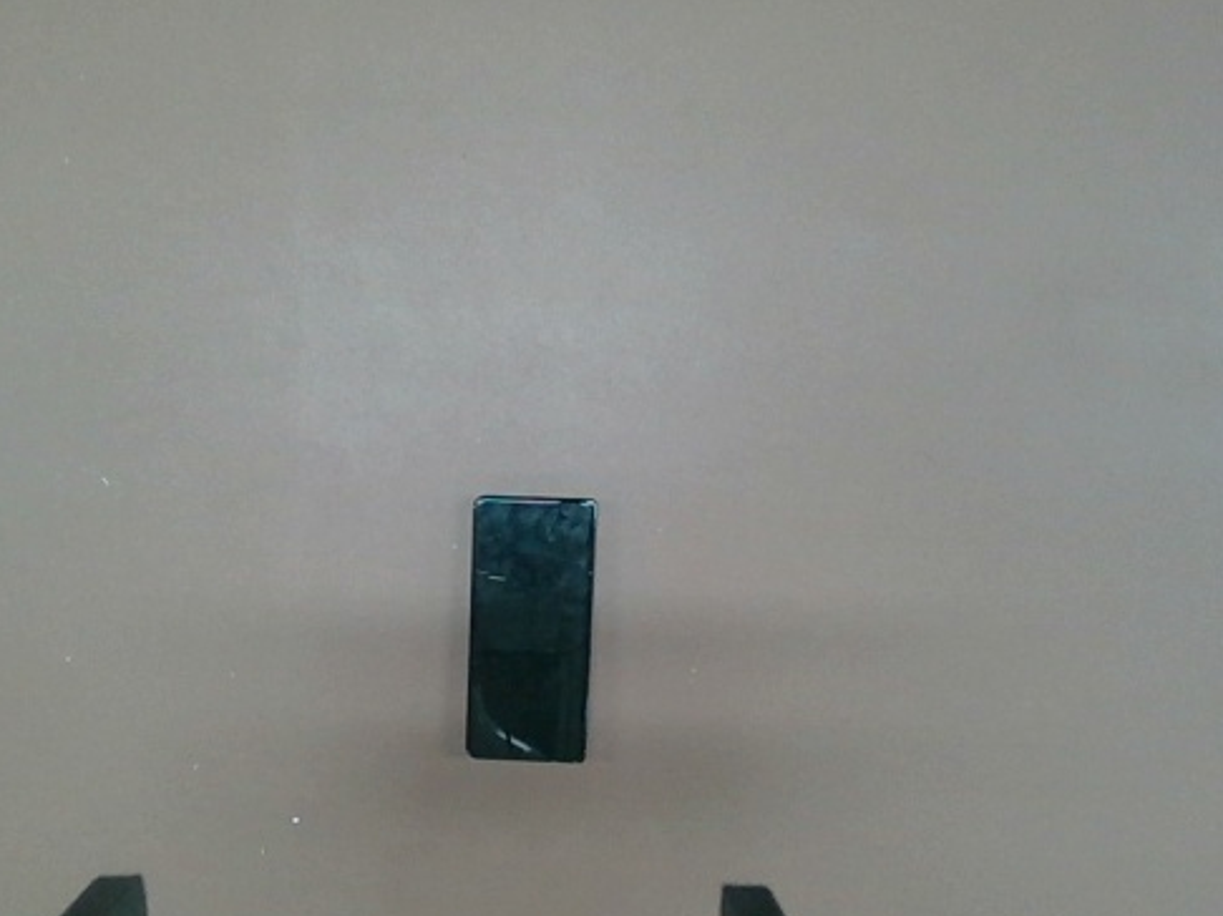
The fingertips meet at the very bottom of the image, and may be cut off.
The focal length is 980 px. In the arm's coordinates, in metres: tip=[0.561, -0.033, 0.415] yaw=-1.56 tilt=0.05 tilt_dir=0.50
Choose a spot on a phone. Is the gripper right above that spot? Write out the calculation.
Phone: at (532, 542)
Going straight down, the gripper lands at: (498, 600)
Offset right in the picture ≈ 0.020 m
Offset up in the picture ≈ 0.034 m
Picture right, in the arm's axes = (cos(yaw), sin(yaw)) = (cos(-1.56), sin(-1.56)) = (0.011, -1.000)
Picture up, in the arm's axes = (-sin(yaw), cos(yaw)) = (1.000, 0.011)
Move = offset right · picture right + offset up · picture up = 0.020 · (0.011, -1.000) + 0.034 · (1.000, 0.011) = (0.034, -0.020) m
Target = tip + move = (0.561, -0.033) + (0.034, -0.020) = (0.595, -0.053) m
Distance to move = √(0.034² + (-0.020)²) = 0.039 m
Lined up (within 0.02 m)? 0.039 ≥ 0.02, so no
